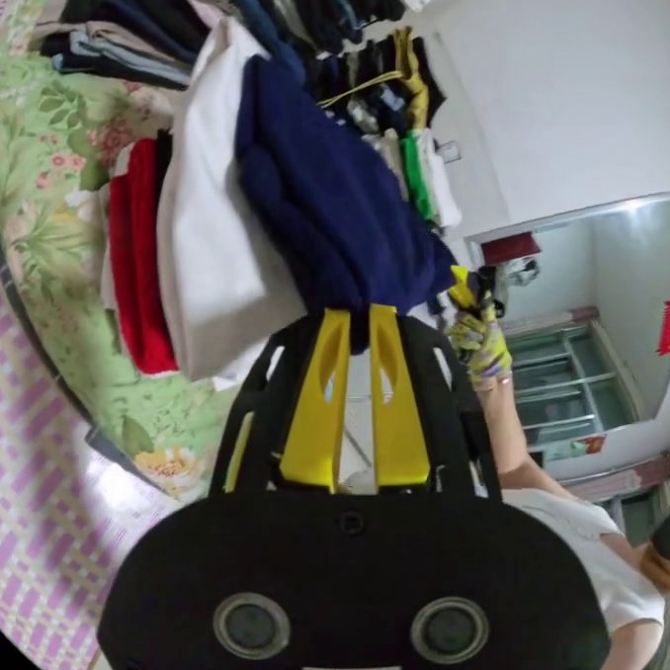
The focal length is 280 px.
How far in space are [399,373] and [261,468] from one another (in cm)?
5.1

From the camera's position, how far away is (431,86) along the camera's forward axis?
48.3 cm

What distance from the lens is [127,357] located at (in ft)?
0.87

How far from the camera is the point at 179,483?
314 millimetres

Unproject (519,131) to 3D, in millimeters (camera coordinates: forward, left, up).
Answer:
(909, -875, 968)

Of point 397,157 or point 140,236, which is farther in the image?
point 397,157

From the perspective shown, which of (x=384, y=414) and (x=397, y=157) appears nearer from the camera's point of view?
(x=384, y=414)

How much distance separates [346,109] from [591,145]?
4.109 ft

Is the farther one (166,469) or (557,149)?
(557,149)

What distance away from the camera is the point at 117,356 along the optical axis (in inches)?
10.11

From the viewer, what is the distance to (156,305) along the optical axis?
8.64 inches

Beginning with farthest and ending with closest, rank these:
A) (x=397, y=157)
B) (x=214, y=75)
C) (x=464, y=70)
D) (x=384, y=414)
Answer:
(x=464, y=70) > (x=397, y=157) > (x=214, y=75) > (x=384, y=414)

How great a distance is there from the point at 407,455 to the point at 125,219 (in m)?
0.31

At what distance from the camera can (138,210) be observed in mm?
208

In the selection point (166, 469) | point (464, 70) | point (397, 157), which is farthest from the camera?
point (464, 70)

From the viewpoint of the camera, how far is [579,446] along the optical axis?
172.0cm

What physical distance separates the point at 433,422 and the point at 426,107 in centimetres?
78.4

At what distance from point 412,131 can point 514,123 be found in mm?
955

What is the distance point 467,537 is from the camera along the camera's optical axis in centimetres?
4.4

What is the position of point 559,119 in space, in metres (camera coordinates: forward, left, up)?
(0.759, -1.044, 1.001)

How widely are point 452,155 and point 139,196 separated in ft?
4.73

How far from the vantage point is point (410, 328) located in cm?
10.4

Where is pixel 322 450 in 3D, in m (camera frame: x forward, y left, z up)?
(0.071, 0.004, -0.031)
